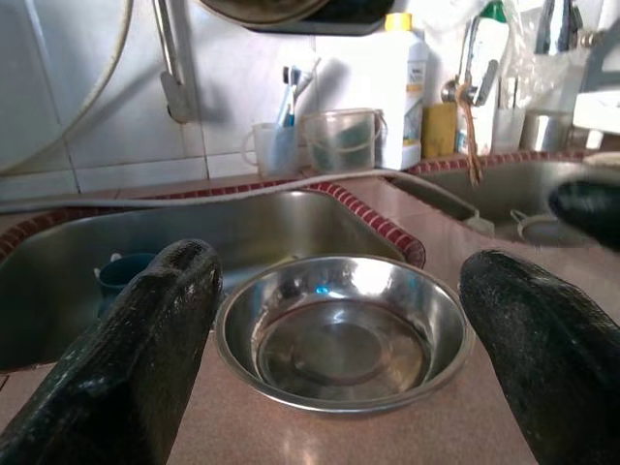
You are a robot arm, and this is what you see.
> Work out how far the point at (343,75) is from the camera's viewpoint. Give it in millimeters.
It's 653 millimeters away.
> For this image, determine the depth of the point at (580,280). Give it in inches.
About 12.0 inches.
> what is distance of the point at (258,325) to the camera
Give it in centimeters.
26.2 centimeters from the camera.
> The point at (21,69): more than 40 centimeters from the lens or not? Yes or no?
yes
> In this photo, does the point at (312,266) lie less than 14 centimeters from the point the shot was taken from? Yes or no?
no
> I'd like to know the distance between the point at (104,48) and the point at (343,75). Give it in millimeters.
approx 359 millimeters
